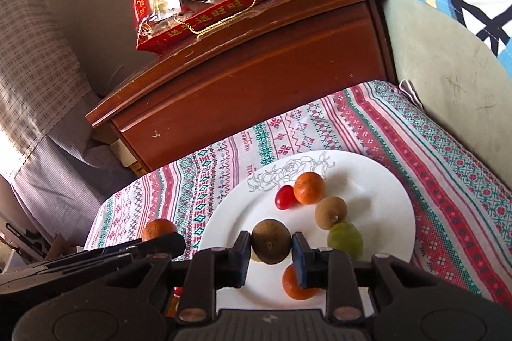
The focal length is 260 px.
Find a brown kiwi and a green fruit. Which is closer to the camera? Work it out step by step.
Brown kiwi: at (270, 245), depth ≈ 13.7 cm
Green fruit: at (344, 240), depth ≈ 18.4 cm
Depths: 13.7 < 18.4
Answer: brown kiwi
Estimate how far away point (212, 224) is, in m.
0.276
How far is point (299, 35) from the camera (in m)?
0.309
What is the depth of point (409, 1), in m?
0.213
